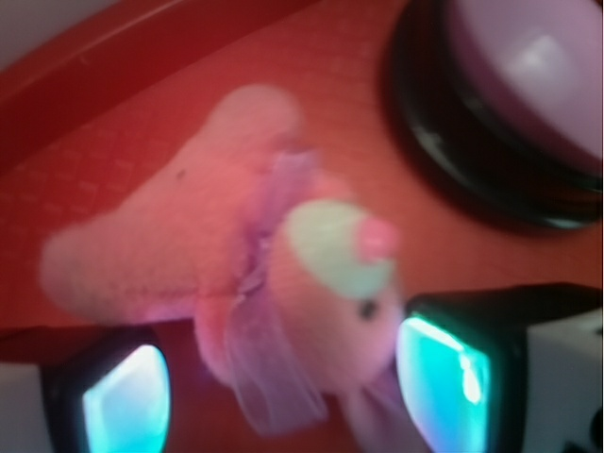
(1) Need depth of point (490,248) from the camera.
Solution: Roughly 8 cm from the viewpoint.
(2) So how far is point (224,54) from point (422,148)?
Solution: It comes to 6 cm.
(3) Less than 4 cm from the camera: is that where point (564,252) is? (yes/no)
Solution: no
